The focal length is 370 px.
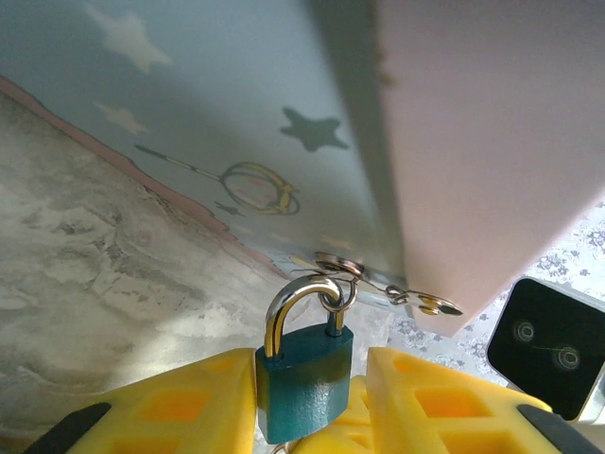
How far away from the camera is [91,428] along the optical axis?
57 millimetres

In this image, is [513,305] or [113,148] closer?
[113,148]

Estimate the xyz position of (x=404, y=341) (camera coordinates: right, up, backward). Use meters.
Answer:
(0.176, -0.195, -0.629)

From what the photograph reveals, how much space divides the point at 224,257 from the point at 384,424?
0.232 feet

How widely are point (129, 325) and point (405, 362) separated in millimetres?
66

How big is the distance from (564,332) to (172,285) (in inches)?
4.98

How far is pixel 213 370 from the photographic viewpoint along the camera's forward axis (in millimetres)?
77

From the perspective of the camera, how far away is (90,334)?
0.262 feet

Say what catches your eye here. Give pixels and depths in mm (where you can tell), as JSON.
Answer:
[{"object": "padlock", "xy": [304, 383], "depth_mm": 81}, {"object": "tin", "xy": [237, 113]}, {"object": "ring", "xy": [337, 266]}]

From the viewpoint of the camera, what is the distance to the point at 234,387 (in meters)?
0.071

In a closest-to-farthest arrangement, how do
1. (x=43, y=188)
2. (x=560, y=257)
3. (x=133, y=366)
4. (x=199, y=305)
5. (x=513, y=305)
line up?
(x=43, y=188) → (x=133, y=366) → (x=199, y=305) → (x=513, y=305) → (x=560, y=257)

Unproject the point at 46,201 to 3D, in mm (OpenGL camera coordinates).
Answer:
(-44, 4, -64)

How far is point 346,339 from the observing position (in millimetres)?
93

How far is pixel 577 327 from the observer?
119 millimetres

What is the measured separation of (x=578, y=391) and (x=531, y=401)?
0.078m

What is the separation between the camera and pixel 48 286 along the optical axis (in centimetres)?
6.9

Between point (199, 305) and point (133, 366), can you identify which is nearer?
point (133, 366)

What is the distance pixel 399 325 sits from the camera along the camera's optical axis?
0.636 m
